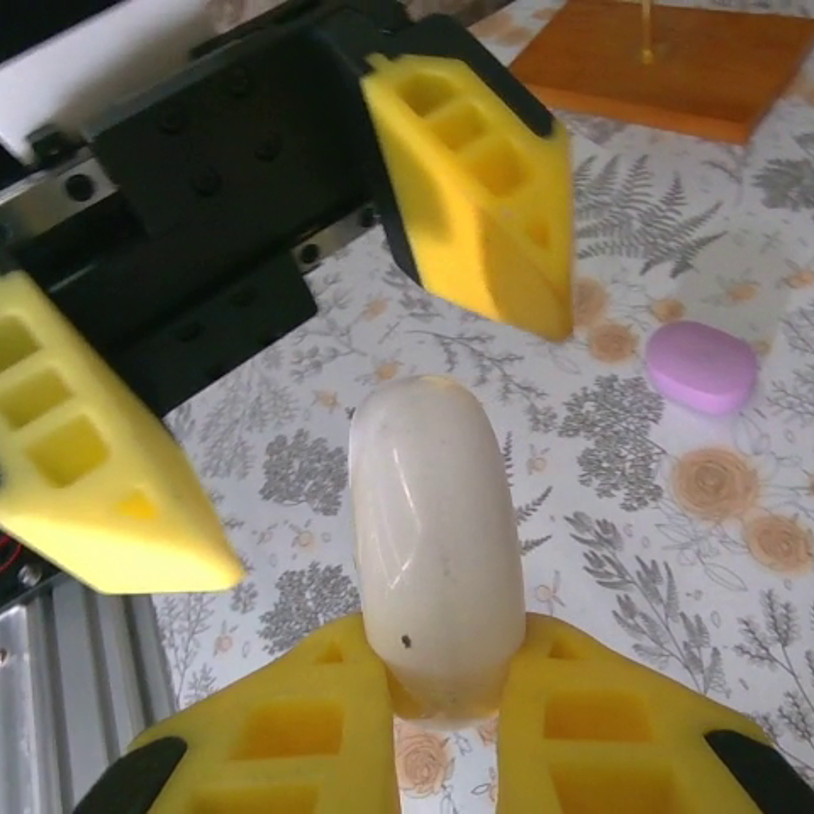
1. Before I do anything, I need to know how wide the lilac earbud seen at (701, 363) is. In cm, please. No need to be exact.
6
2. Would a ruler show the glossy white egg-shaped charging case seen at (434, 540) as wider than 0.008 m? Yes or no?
Yes
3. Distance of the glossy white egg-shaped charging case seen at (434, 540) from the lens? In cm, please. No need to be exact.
7
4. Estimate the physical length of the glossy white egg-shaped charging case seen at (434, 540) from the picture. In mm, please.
41
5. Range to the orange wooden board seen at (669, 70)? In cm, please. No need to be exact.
50
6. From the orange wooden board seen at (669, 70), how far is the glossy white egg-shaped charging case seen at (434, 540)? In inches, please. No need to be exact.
21
